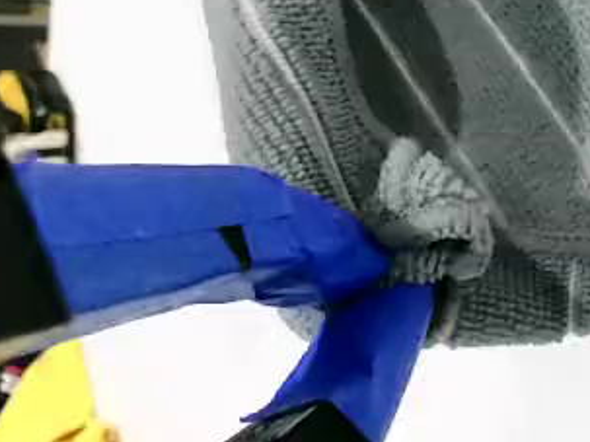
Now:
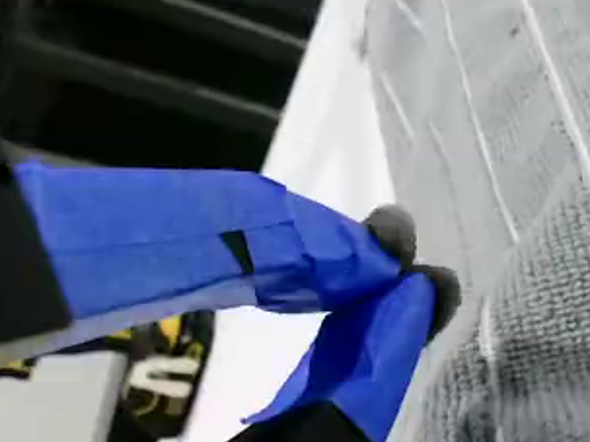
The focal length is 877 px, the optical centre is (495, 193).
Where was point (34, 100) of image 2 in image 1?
out of view
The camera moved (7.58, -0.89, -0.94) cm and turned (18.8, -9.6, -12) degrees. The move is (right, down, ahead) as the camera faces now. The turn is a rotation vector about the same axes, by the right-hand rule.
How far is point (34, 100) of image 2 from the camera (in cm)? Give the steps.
Match in image 1: out of view, so can't triangulate
Depth ≈ 226.2 cm
